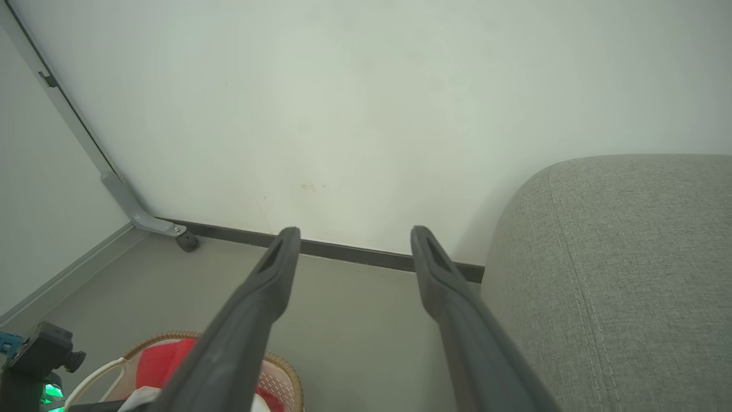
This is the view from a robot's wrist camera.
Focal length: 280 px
* **deeper of the point at (274, 106) and the seat at (617, 274):** the point at (274, 106)
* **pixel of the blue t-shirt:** not found
